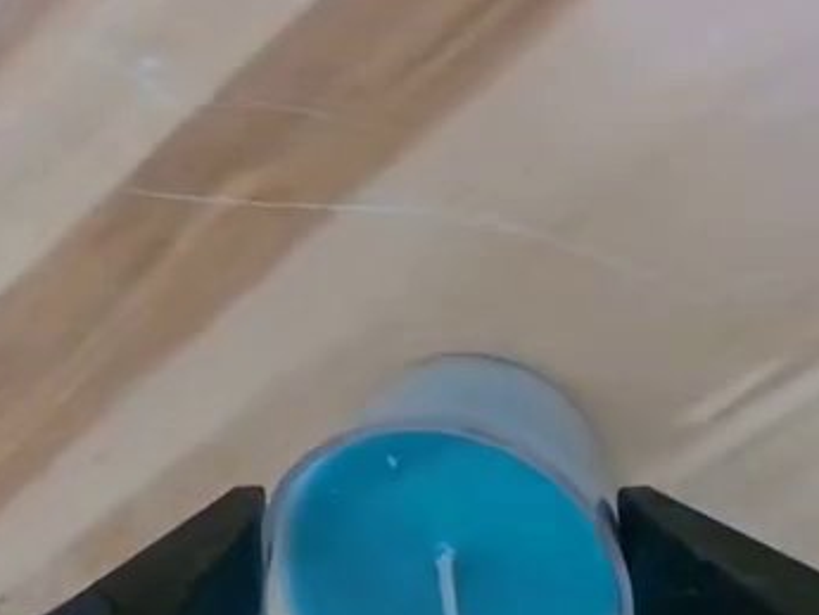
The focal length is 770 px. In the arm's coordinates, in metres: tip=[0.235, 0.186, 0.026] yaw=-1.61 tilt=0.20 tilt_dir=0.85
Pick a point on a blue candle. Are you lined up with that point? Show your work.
Blue candle: pixel (452, 578)
Going straight down, the gripper lands at: (443, 521)
Gap right in the image ≈ 0.002 m
Gap up in the image ≈ -0.004 m
Image right, in the arm's axes = (cos(yaw), sin(yaw)) = (cos(-1.61), sin(-1.61)) = (-0.039, -0.999)
Image up, in the arm's axes = (-sin(yaw), cos(yaw)) = (0.999, -0.039)
Move = gap right × image right + gap up × image up = 0.002 × (-0.039, -0.999) + (-0.004) × (0.999, -0.039) = (-0.004, -0.002) m
New position = tip + move = (0.235, 0.186) + (-0.004, -0.002) = (0.231, 0.184) m
Distance to move = √((-0.004)² + (-0.002)²) = 0.004 m
Lined up (within 0.02 m)? 0.004 < 0.02, so yes
